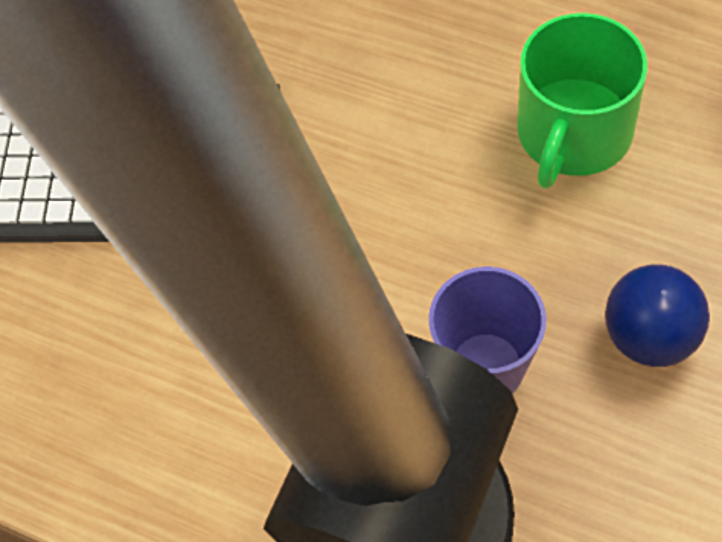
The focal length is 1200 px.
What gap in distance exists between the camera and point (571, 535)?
2.448 feet

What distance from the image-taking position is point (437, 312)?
74.8 centimetres

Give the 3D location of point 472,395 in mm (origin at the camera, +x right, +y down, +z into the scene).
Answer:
(58, 65, 627)

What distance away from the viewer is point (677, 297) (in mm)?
742

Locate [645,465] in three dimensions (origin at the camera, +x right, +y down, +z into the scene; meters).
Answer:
(0.181, 0.124, 0.762)

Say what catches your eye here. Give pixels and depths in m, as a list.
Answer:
- ball [657, 315]: 0.740 m
- cup [489, 320]: 0.794 m
- mug [579, 79]: 0.898 m

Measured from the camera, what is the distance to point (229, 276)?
420 mm

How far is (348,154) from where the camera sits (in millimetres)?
889

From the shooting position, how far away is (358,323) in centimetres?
48.5

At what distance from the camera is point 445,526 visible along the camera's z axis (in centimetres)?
60.9

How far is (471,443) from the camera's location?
0.62m
